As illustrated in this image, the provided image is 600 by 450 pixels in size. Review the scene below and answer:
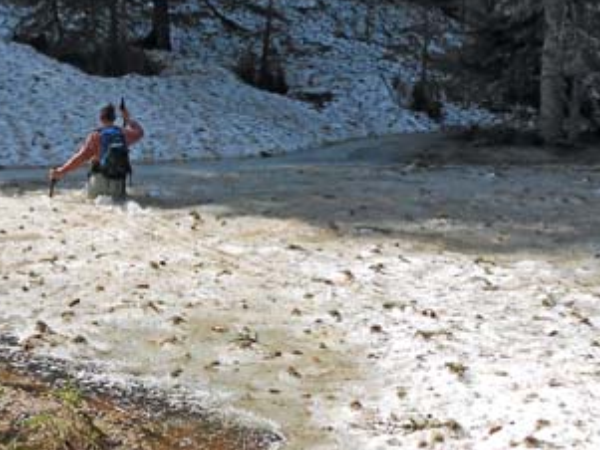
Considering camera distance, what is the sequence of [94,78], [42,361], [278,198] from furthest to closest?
[94,78], [278,198], [42,361]

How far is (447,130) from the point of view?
23.0 m

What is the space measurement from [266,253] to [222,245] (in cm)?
63

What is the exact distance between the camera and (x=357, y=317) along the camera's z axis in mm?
7785

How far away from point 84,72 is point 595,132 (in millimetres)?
11929

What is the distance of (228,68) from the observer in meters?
24.2

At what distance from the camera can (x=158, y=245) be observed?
10.1 meters

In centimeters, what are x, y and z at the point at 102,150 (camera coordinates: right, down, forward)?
(-293, -111, 1261)

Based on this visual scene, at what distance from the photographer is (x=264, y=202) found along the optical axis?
1281 centimetres

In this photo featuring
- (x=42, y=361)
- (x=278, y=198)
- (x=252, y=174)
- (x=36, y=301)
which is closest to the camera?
(x=42, y=361)

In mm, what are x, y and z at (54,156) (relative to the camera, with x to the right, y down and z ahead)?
(-5118, -1433, 17652)

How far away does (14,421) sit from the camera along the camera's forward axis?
17.7ft

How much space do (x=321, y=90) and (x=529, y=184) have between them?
38.4 feet

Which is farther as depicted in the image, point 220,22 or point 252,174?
point 220,22

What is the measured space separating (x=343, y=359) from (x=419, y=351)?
1.92 ft

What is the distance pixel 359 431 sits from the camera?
5.66 m

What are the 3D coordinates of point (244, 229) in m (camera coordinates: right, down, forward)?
(-0.72, 0.06, 10.97)

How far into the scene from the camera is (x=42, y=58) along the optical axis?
2129 centimetres

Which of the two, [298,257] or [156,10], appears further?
[156,10]

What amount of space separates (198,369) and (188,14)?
2050 centimetres

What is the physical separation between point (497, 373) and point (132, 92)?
15.8 meters

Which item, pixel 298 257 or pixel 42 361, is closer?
pixel 42 361

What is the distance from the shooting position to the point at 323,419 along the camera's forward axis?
5.85 metres
